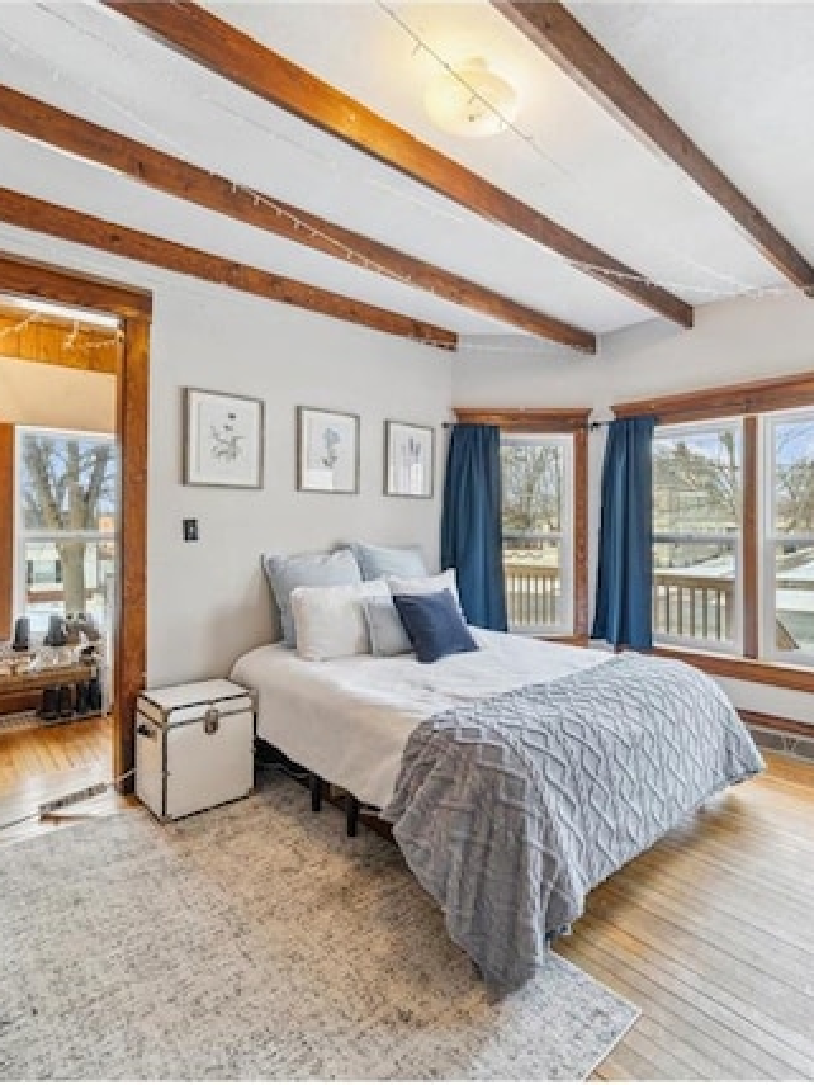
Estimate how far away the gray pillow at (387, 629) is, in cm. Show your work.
Edges: (380, 594), (392, 656)
Real size ≈ 32.0 cm
Size in the image = √((392 - 380)² + (656 - 594)²) = 63 px
Focal length ≈ 610 px
Distance = focal length × real size / size in the image = 610 × 32.0 / 63 = 309.8 cm
